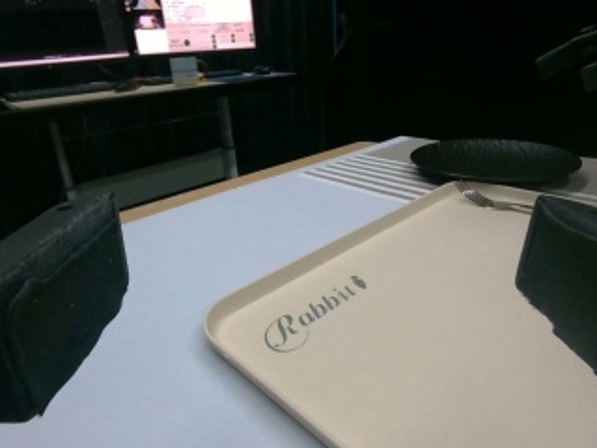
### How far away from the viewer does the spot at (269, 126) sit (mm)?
The depth is 2154 millimeters.

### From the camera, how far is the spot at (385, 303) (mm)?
I'd say 293 millimeters.

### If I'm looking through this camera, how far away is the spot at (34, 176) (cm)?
Somewhere near 157.4 centimeters.

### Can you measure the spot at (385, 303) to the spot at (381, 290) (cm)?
That's roughly 1.7 centimeters.

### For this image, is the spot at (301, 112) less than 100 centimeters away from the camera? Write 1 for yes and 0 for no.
0

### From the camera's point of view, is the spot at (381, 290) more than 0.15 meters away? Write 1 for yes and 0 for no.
1

